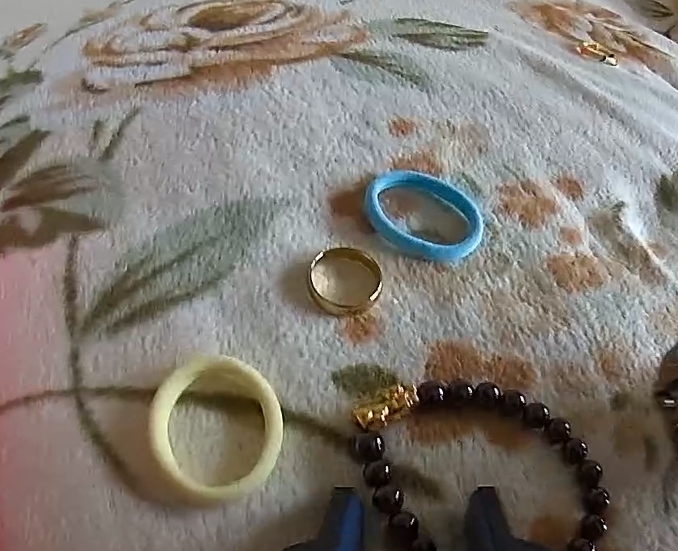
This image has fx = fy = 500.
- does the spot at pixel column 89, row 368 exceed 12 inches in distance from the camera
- no
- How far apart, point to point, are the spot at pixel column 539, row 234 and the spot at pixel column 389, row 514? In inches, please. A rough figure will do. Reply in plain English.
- About 4 inches, straight-line.
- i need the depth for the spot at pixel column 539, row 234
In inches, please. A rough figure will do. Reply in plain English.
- Maybe 7 inches.
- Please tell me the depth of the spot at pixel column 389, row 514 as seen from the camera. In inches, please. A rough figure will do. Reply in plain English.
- Roughly 4 inches from the viewpoint.
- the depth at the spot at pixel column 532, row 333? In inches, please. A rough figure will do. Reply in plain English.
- Close to 6 inches.
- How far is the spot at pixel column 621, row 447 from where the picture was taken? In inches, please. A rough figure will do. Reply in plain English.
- 5 inches.
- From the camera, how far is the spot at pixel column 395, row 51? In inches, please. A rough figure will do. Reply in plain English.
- About 9 inches.
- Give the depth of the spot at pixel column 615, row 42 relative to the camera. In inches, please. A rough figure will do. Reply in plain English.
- The spot at pixel column 615, row 42 sits about 12 inches away.
